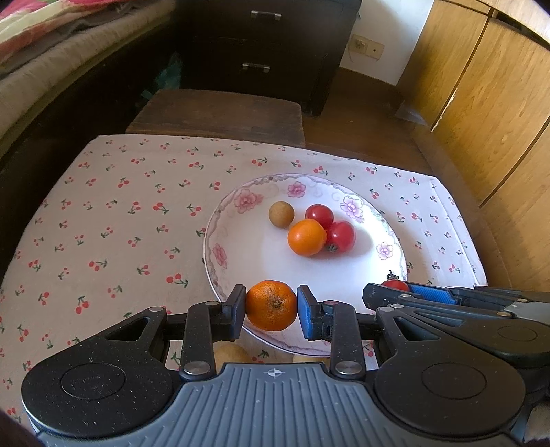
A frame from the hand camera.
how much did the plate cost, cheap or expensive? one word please unknown
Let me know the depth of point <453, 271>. roughly 10.7 in
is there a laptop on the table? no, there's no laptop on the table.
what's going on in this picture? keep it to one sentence a black gripper with blue tips is at a round orange item by the edge of a white floral plate, which has a few more small round items on it and sits on a patterned tablecloth.
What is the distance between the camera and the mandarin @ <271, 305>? roughly 5.4 in
